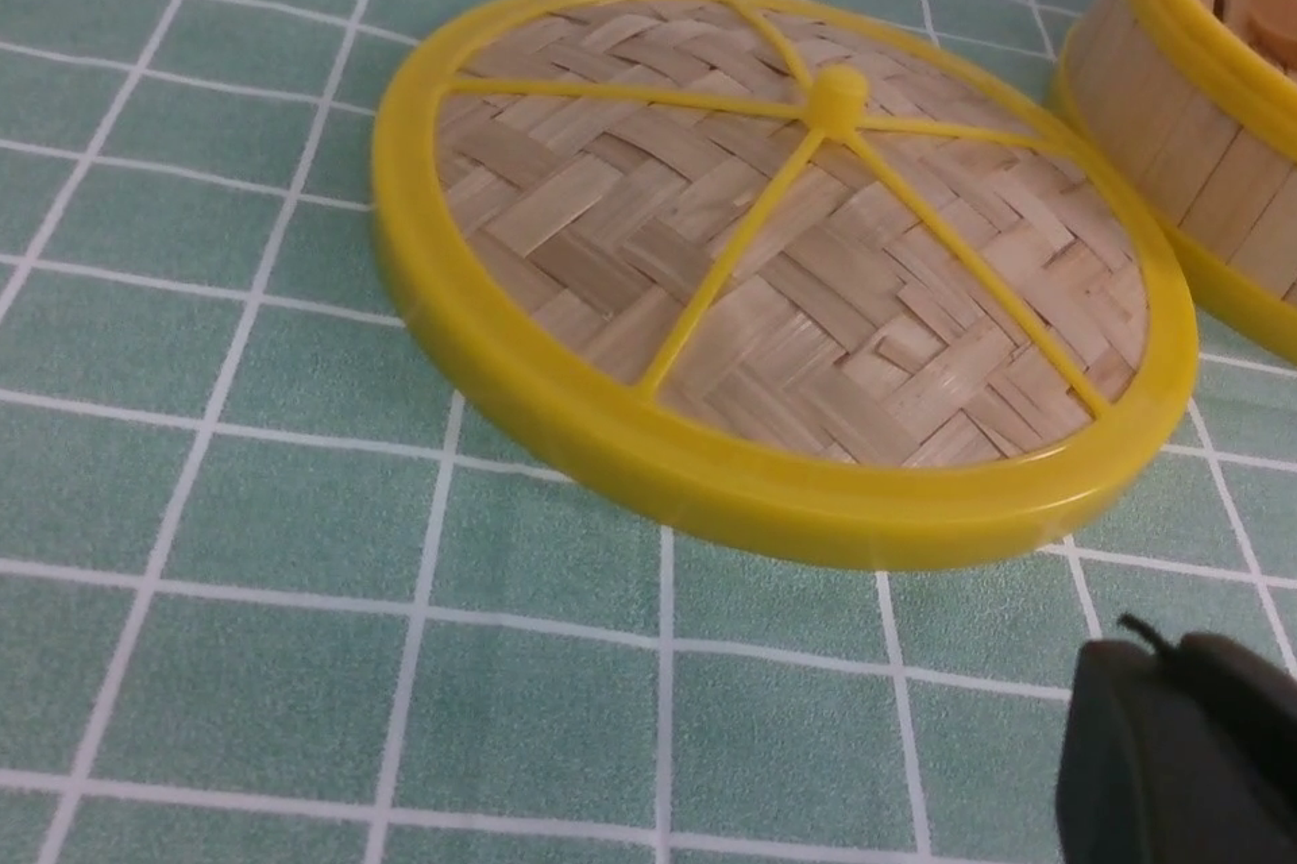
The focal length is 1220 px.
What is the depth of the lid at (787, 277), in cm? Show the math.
Real span ≈ 20.4 cm
Edge pixels: (374, 156), (1187, 396)
Apparent span = √((1187 - 374)² + (396 - 156)²) = 848 px
Depth = focal length · real span / apparent span = 1220 · 20.4 / 848 = 29.3 cm
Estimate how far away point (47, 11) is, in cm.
32.6
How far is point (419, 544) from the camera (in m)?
0.24
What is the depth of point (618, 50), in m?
0.33
